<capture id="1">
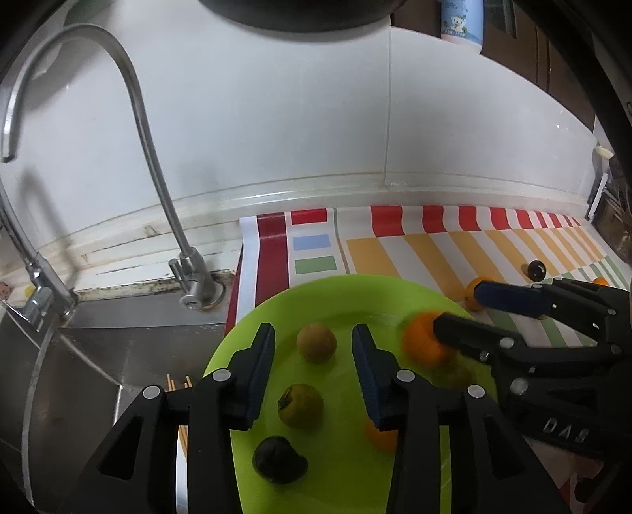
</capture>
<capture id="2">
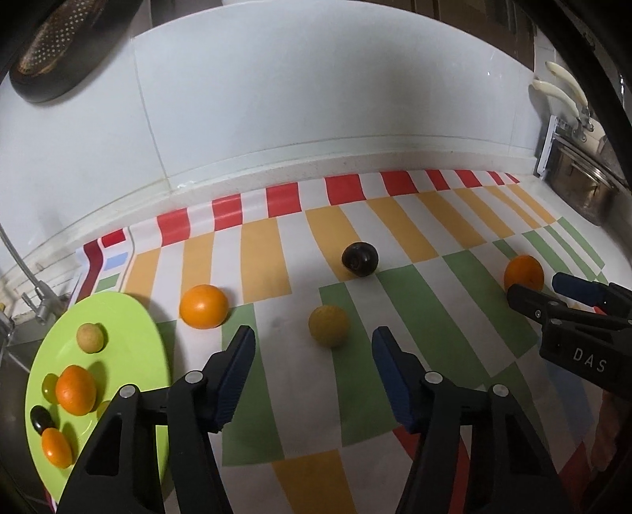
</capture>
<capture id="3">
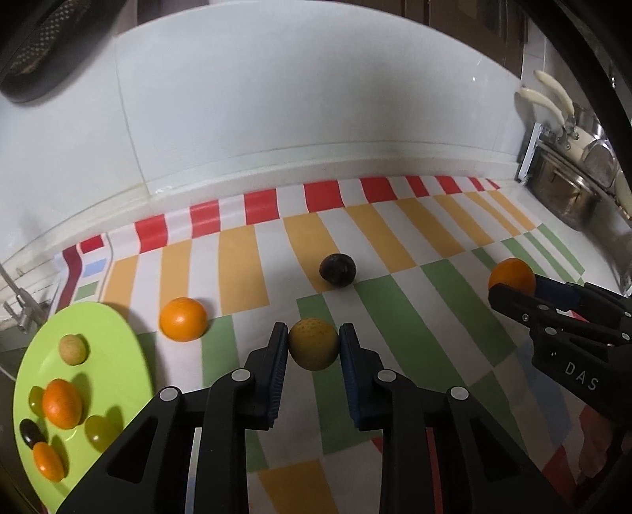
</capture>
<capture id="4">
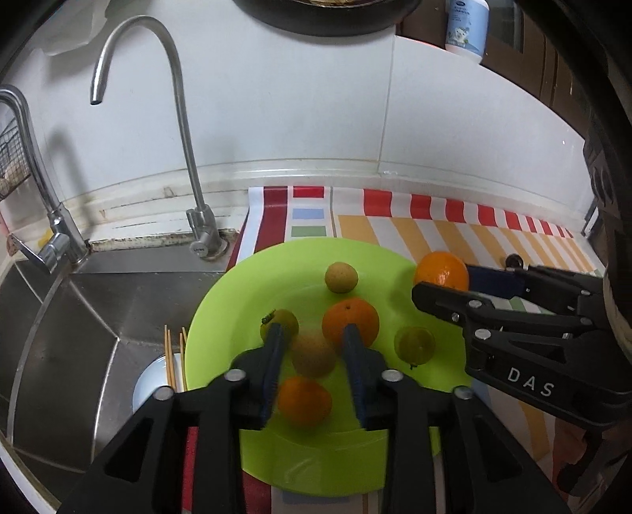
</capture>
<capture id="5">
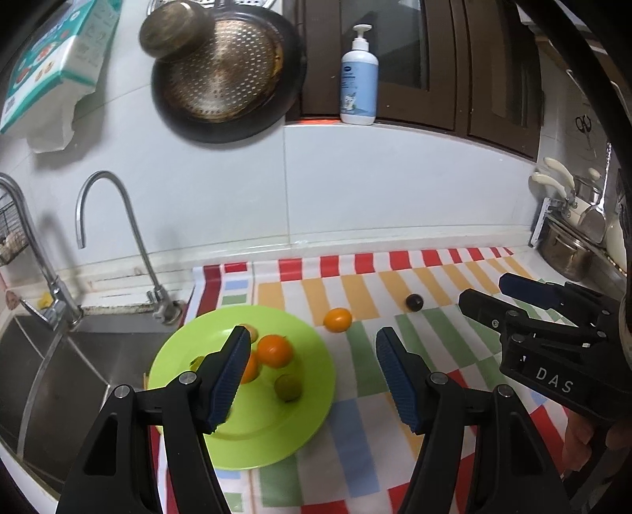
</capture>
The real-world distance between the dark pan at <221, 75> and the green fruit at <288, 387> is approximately 37.8 centimetres.
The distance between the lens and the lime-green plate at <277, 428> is 19.9 centimetres.
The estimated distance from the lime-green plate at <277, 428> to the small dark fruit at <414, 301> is 25.4 centimetres.
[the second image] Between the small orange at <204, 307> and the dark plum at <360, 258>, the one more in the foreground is the small orange.
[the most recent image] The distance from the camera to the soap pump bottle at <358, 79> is 28.9 centimetres.
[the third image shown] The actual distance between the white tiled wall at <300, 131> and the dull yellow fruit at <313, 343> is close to 23.7 centimetres.
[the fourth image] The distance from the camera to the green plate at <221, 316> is 18.2 centimetres.
